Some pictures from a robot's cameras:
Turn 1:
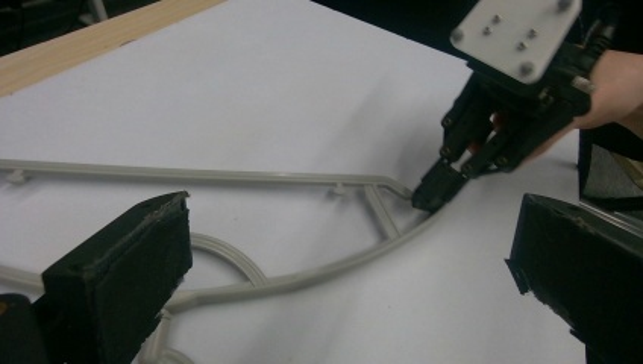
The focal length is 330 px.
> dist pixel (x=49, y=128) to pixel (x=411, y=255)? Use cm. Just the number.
32.2
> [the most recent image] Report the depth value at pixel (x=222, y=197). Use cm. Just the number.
26.0
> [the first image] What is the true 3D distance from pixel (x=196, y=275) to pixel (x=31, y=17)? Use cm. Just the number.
216.9
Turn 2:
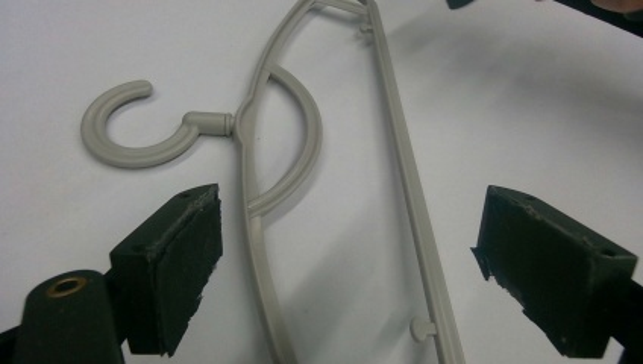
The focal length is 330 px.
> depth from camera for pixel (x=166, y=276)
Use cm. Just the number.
6.7
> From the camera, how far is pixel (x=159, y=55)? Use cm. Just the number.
23.6
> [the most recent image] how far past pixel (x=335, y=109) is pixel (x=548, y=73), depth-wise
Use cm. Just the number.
6.8
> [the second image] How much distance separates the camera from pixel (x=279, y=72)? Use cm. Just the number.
23.9
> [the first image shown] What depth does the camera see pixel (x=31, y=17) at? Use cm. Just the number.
164.2
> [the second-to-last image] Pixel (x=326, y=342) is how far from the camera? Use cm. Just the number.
20.3
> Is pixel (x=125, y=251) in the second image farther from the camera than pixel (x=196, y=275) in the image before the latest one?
No
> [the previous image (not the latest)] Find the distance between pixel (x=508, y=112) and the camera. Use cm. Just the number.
21.8
